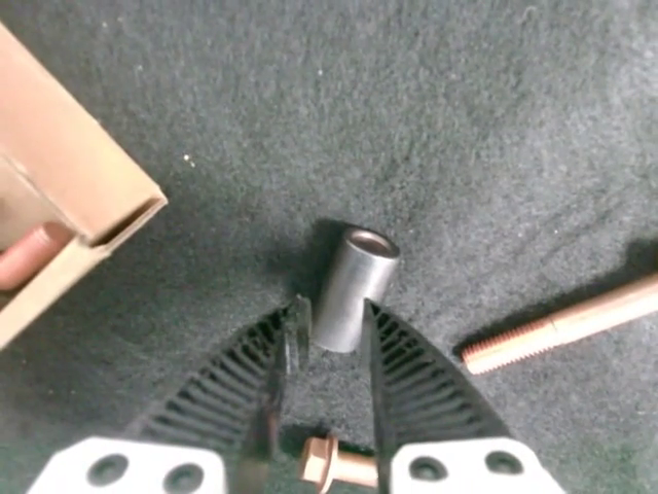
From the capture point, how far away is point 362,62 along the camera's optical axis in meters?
0.123

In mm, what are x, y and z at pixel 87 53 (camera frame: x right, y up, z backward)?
(-65, 51, -128)

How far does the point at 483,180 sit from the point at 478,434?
0.076 metres

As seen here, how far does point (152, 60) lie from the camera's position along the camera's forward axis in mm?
127

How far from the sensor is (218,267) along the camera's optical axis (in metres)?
0.155

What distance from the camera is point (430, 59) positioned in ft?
0.400

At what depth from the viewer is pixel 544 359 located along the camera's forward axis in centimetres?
16.1

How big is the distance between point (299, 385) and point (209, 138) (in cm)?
9.5

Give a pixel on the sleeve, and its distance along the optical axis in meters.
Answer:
[355, 279], 0.131 meters

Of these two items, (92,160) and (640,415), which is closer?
(92,160)

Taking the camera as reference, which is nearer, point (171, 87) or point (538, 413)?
point (171, 87)

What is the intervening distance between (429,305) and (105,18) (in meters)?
0.126

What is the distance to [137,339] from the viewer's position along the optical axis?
6.65 inches

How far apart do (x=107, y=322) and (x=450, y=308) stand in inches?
4.72

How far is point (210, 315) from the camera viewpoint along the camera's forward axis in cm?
16.3

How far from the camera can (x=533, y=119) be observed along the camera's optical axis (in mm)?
127

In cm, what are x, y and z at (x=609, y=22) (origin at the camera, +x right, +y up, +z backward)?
(7.1, 5.4, -11.5)
